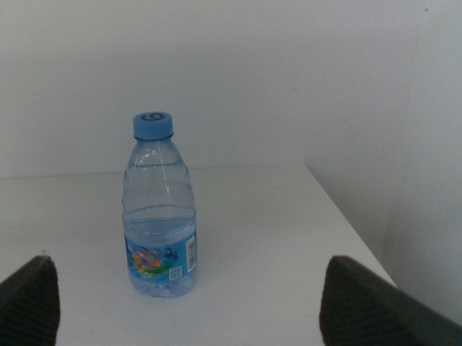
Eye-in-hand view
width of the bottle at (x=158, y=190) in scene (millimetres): 62
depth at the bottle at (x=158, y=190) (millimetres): 358
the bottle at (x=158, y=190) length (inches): 7
